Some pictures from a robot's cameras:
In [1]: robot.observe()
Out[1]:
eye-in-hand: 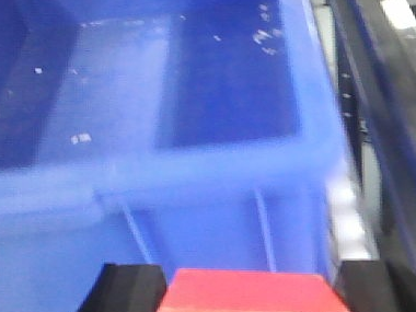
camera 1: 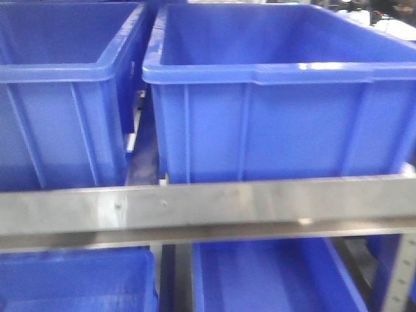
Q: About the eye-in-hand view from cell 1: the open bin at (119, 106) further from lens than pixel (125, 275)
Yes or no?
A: yes
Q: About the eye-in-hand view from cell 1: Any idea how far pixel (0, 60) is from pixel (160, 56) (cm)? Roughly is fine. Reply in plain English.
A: Just about 17 centimetres.
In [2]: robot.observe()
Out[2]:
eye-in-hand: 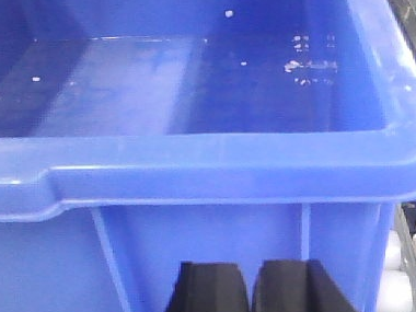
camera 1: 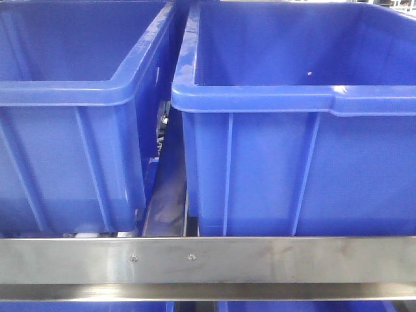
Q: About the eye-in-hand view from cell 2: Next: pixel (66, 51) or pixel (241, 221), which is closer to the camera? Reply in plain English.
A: Pixel (241, 221) is nearer.
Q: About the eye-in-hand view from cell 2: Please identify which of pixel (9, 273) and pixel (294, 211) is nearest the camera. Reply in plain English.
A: Pixel (294, 211) is closer.
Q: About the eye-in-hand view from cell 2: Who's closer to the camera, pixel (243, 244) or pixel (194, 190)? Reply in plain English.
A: The nearer one is pixel (194, 190).
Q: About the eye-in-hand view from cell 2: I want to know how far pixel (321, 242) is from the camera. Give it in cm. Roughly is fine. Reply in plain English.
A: Close to 18 centimetres.
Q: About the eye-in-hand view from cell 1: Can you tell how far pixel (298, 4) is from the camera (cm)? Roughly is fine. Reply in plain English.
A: Somewhere near 32 centimetres.
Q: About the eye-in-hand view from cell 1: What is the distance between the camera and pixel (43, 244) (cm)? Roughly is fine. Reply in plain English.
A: The camera is 30 centimetres from pixel (43, 244).
